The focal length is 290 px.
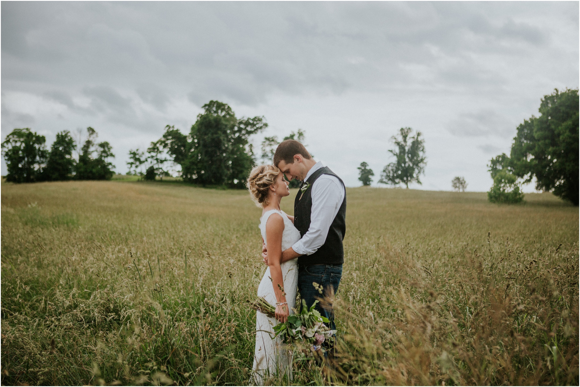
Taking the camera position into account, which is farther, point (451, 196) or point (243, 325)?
point (451, 196)

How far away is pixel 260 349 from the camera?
7.89 ft

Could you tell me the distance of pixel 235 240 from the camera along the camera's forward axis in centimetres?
682

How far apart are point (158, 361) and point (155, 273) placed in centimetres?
212

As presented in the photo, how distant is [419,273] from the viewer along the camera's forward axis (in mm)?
3324

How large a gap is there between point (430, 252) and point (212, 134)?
178 feet

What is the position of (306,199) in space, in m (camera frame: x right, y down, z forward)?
(0.15, 0.06, 2.78)

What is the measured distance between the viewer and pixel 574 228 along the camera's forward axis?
10.4 meters

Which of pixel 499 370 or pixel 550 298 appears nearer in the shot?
pixel 499 370

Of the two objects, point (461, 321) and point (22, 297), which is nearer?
point (461, 321)

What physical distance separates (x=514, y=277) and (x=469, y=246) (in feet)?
14.0

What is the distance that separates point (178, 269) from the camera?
4.54 m

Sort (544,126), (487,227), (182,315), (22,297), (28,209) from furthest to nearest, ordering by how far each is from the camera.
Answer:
(544,126)
(28,209)
(487,227)
(22,297)
(182,315)

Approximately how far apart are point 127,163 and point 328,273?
8498cm

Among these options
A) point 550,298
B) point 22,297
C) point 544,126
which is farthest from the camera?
point 544,126

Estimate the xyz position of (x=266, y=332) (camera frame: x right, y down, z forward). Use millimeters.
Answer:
(-210, 1239, 2596)

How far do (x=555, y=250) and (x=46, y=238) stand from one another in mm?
11406

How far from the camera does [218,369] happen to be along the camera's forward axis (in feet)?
9.60

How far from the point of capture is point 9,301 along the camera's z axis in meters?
4.39

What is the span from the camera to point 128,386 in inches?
97.2

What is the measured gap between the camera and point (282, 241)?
265cm

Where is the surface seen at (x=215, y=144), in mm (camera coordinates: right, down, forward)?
(-14122, -9253, 55438)

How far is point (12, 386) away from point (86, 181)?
52.8m
